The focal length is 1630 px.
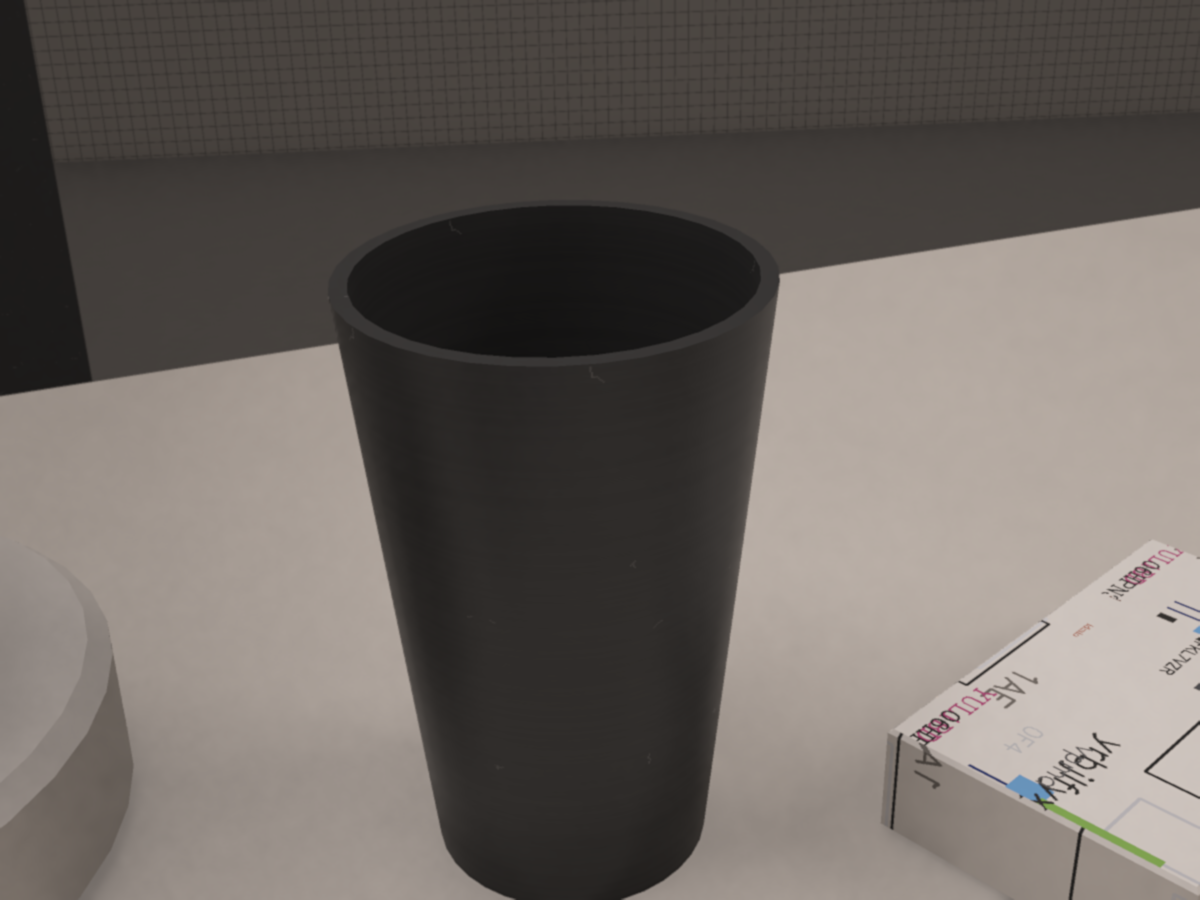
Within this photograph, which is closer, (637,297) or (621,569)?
(621,569)

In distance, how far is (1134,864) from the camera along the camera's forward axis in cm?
27.0

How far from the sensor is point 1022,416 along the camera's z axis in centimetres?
46.6

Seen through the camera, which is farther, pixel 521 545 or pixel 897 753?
pixel 897 753

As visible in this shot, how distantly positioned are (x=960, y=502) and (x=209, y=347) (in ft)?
8.242

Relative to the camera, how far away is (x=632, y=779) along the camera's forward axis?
0.919ft

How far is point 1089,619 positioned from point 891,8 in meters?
3.649

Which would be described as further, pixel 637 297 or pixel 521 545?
pixel 637 297

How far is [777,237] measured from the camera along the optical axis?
3.237 metres

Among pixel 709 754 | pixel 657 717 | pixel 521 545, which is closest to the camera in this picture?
pixel 521 545

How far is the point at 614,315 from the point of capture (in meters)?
0.301

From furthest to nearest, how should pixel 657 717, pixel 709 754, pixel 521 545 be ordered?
1. pixel 709 754
2. pixel 657 717
3. pixel 521 545

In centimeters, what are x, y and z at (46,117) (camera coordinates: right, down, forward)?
(-126.3, -75.9, 372.1)

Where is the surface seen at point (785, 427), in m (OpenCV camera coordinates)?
(0.053, -0.006, 0.462)

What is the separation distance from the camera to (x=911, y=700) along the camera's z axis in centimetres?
34.7

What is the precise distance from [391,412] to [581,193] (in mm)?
3297

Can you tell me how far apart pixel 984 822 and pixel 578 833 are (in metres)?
0.073

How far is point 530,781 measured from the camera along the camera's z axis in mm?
278

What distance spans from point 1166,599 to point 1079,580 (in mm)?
50

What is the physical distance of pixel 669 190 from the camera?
350.7 centimetres

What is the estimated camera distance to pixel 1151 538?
404mm

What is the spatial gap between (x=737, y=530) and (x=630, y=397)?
44 mm

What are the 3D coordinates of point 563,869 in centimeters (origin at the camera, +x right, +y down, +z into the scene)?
(-0.6, 7.4, 28.9)
